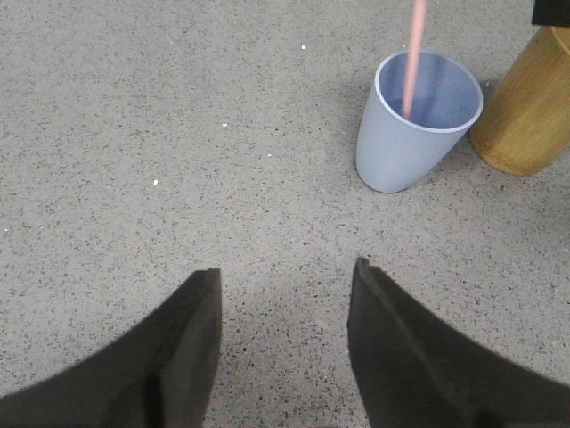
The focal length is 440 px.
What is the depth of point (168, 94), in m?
0.42
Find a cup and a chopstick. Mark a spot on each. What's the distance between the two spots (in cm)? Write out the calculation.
Cup: at (392, 152), depth ~ 32.3 cm
Chopstick: at (411, 62), depth ~ 31.3 cm
Gap across the image ~ 6.3 cm
Depth gap = 32.3 - 31.3 = 1.0 cm
Distance = sqrt(gap across the image**2 + depth gap**2) = sqrt(6.3**2 + 1.0**2) = 6.4 cm
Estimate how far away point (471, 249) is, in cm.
37.0
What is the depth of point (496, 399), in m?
0.06
